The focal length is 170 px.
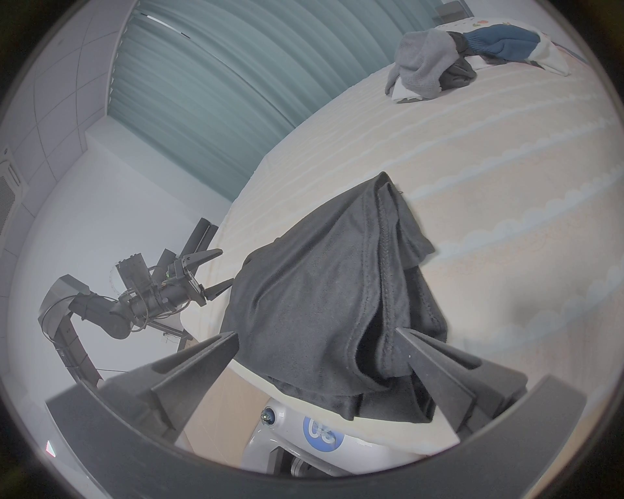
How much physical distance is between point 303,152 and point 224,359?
0.61 metres

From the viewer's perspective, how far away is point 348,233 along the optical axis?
17.6 cm

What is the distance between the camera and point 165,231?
1.86 m

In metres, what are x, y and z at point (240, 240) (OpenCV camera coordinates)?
(-0.221, -0.029, 0.498)

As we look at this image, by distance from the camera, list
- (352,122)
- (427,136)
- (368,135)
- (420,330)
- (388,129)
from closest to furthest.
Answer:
1. (420,330)
2. (427,136)
3. (388,129)
4. (368,135)
5. (352,122)

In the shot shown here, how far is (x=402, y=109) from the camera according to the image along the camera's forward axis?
25.9 centimetres

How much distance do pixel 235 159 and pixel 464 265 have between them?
7.356 feet

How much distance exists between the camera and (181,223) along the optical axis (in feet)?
6.66

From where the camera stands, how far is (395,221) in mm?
142

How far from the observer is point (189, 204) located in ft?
6.47

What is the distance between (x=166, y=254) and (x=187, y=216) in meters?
0.66

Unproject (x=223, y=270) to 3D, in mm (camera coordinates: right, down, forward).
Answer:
(-275, 63, 483)

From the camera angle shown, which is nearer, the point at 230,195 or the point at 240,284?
the point at 240,284

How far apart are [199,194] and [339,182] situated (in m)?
2.56

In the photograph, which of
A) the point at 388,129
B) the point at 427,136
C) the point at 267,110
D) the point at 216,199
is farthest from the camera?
the point at 216,199

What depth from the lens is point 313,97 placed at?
44.13 inches

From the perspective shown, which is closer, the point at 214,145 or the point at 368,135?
the point at 368,135

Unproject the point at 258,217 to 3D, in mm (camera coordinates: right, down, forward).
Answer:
(-158, -98, 482)

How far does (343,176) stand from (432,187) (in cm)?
16.0

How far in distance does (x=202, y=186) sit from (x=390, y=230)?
276.3cm

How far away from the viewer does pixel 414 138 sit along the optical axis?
0.651 feet

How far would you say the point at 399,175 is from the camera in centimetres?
18.8

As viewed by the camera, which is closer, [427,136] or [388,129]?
[427,136]
